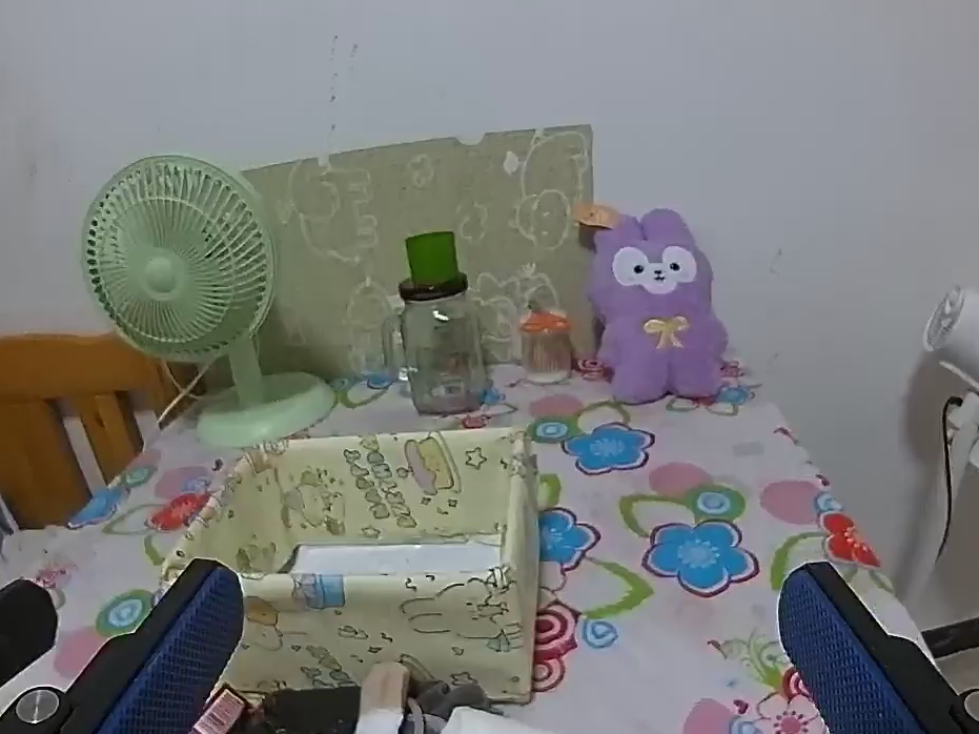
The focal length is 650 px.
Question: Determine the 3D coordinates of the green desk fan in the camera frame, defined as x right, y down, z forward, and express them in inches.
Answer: (-12.1, -4.9, 21.3)

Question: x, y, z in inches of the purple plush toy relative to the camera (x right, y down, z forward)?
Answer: (5.9, -4.4, 26.2)

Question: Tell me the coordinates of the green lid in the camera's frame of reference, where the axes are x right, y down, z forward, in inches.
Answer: (-3.1, -5.1, 25.1)

